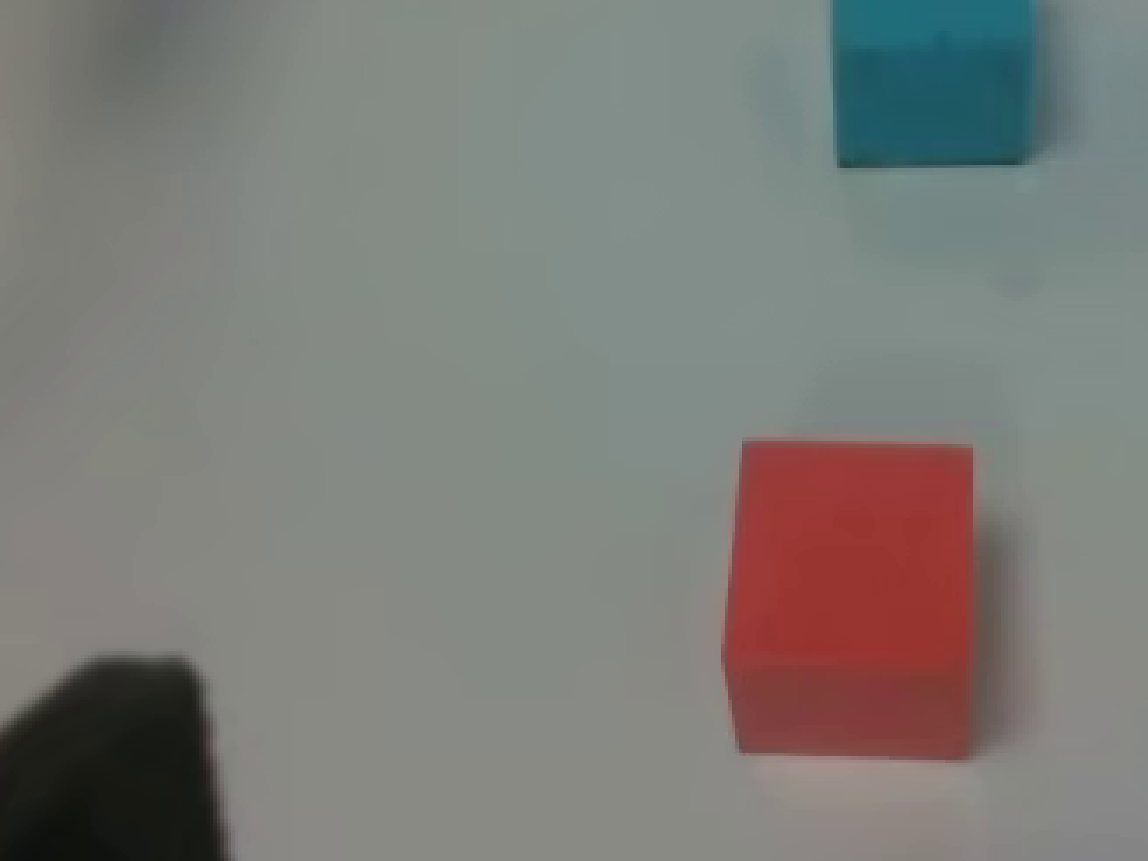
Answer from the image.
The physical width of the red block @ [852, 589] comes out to 4 cm.
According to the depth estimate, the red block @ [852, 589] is 32 cm from the camera.
